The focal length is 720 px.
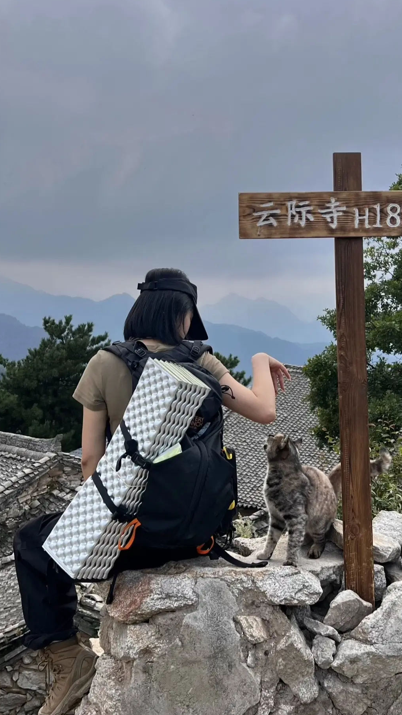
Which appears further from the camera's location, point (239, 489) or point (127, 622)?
point (239, 489)

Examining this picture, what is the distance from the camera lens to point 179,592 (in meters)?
3.41

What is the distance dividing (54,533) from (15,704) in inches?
291

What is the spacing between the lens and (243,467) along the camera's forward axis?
2104 centimetres

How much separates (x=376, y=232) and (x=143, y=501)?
72.6 inches

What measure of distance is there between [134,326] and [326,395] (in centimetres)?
1245

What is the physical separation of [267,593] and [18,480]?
12456 millimetres

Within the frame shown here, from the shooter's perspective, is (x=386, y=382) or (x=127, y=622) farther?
(x=386, y=382)

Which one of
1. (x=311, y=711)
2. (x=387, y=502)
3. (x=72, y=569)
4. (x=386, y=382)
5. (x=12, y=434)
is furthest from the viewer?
(x=12, y=434)

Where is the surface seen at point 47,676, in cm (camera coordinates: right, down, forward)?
(-193, 399, 912)

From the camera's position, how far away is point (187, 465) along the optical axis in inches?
124

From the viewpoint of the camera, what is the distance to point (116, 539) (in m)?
3.16

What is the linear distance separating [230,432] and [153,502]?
20216 mm

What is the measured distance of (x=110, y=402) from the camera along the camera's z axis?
10.9 ft

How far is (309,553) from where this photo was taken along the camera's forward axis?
4.15 meters

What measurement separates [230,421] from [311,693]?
2021 cm

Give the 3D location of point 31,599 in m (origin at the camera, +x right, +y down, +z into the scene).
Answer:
(-0.81, 1.15, 3.45)

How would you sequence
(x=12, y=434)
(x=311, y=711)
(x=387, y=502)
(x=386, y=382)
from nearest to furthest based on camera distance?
(x=311, y=711)
(x=387, y=502)
(x=386, y=382)
(x=12, y=434)

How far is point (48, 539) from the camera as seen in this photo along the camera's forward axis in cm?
310

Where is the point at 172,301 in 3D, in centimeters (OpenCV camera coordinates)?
(-14, -26, 336)

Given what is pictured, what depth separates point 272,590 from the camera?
352 centimetres

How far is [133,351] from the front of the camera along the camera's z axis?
3294 mm

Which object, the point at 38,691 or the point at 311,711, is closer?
the point at 311,711
